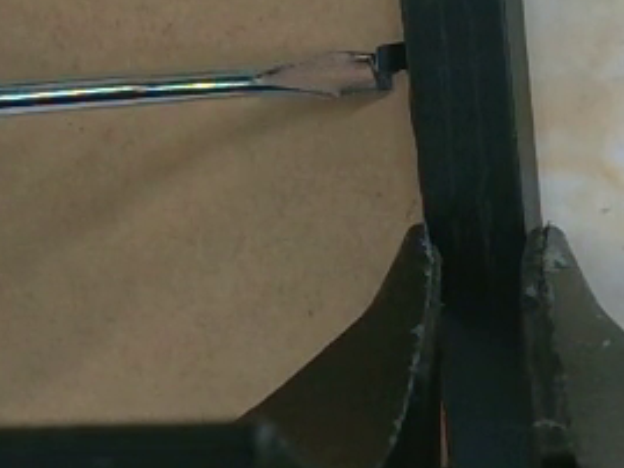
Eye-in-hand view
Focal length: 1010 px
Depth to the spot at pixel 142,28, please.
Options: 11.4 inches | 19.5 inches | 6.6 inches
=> 6.6 inches
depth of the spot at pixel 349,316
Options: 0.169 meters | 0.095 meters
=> 0.169 meters
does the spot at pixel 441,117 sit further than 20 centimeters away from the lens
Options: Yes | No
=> No
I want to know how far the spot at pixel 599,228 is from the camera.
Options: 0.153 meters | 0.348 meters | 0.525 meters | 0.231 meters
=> 0.153 meters
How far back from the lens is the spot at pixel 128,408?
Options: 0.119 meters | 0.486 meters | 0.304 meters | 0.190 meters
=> 0.190 meters
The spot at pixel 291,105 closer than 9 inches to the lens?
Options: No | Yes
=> Yes
